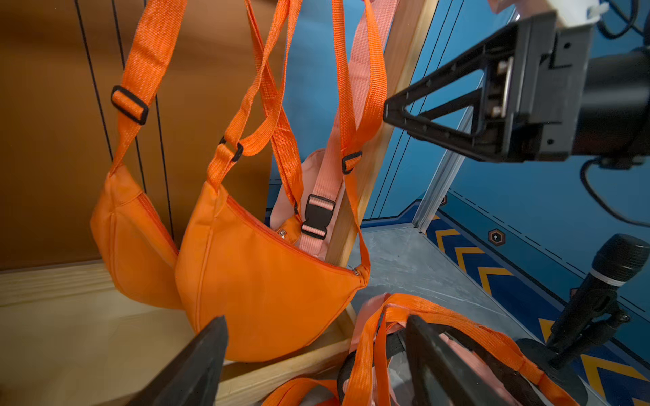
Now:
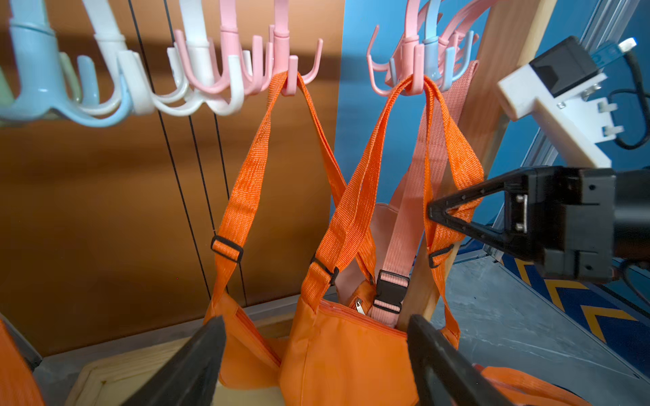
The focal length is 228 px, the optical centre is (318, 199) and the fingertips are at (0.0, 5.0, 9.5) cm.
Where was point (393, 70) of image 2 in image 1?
out of view
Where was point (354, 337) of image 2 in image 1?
[270, 256]
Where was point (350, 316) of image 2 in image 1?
[268, 235]
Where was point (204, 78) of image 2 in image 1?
out of view
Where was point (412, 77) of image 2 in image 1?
out of view
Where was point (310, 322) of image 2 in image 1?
[211, 204]
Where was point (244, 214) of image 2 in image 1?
[152, 66]
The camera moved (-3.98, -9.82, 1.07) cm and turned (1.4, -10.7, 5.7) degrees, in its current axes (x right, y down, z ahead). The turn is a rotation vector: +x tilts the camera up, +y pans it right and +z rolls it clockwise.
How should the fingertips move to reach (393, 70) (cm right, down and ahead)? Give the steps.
In image 1: out of view, so can't triangulate
Estimated depth: about 18.0 cm
Right of the camera: about 6.0 cm
Down from the camera: about -9.6 cm
Offset = (right, down, depth) - fingertips = (6.0, -9.6, 18.0) - (0.0, 5.0, 9.5) = (6.0, -14.6, 8.5) cm
Is that point where the fingertips would close? no
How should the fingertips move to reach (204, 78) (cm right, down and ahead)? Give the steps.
In image 1: out of view, so can't triangulate
Estimated depth: about 15.1 cm
Right of the camera: about -7.5 cm
Down from the camera: about -7.5 cm
Offset = (right, down, depth) - fingertips = (-7.5, -7.5, 15.1) - (0.0, 5.0, 9.5) = (-7.5, -12.5, 5.6) cm
Is that point where the fingertips would close? no
